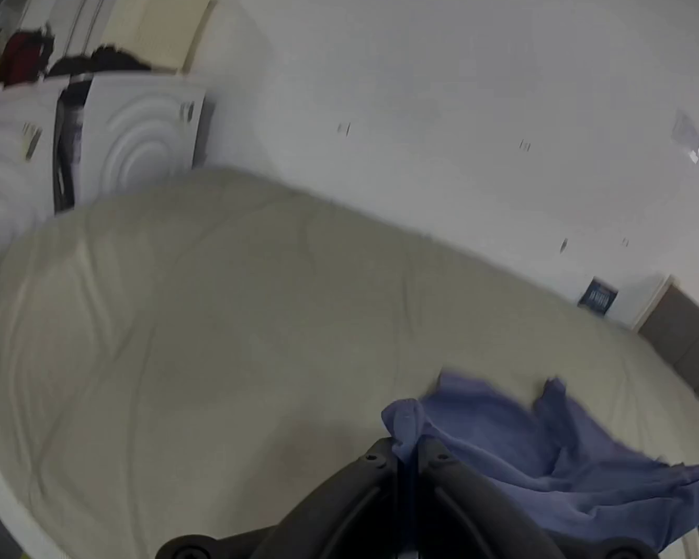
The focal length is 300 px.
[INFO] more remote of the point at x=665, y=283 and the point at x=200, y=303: the point at x=665, y=283
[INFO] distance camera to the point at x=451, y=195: 100 cm
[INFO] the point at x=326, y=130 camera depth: 101 cm
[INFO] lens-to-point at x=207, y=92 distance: 105 cm
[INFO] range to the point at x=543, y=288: 96 cm
